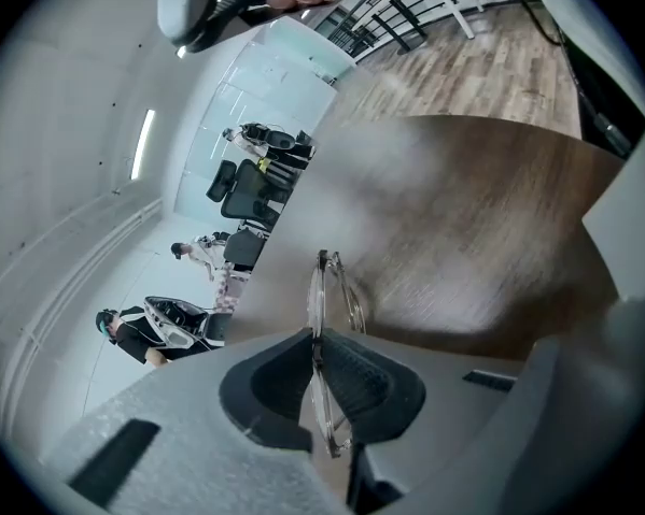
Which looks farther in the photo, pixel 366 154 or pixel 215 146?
pixel 215 146

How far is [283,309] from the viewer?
23.2cm

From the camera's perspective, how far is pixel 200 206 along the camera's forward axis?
3.226 meters

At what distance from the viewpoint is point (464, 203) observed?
0.278 feet

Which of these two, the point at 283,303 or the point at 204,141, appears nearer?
the point at 283,303

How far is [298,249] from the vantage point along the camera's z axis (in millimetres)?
251

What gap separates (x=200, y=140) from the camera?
244.8 cm

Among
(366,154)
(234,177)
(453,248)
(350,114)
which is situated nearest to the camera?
(453,248)

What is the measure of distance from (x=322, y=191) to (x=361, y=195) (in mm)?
94

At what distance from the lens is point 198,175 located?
9.298ft

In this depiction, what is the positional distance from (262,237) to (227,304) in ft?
2.920

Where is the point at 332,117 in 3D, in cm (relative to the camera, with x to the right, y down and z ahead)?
(21.7, -274.7, 258.0)

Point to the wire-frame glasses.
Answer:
(323, 294)

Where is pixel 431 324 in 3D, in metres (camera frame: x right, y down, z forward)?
(0.066, 0.041, 0.086)

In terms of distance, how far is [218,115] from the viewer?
230.5 cm

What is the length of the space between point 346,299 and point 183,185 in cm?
446.4

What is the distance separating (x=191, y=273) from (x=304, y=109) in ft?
13.575

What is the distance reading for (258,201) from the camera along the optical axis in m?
1.335
